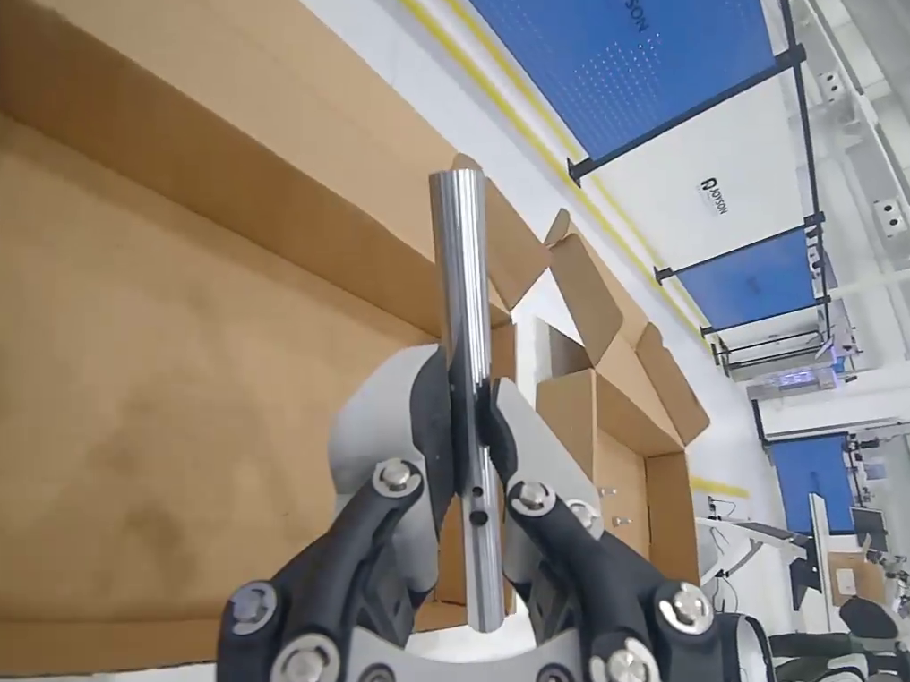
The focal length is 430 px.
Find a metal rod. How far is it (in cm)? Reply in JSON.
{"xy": [462, 269], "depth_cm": 12.1}
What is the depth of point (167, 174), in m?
0.217
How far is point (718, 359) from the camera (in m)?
4.769
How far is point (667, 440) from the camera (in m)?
0.633
